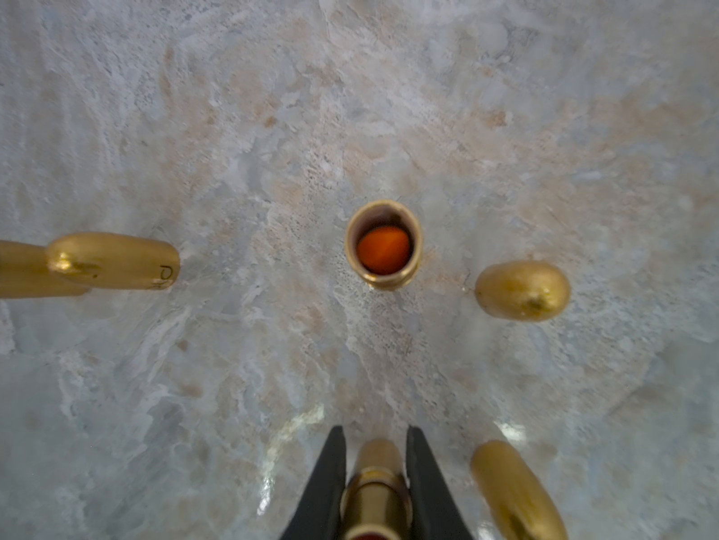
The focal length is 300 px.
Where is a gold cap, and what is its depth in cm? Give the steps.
Location: (526, 518)
Edge pixels: (489, 508), (540, 484)
Size in the image = √((540 − 489)² + (508 − 484)²) = 56 px
Real size ≈ 1.7 cm
Distance from the camera = focal length × real size / size in the image = 300 × 1.7 / 56 = 9.1 cm
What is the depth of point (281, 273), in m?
0.126
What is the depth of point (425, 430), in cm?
11.8
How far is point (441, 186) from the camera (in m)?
0.124
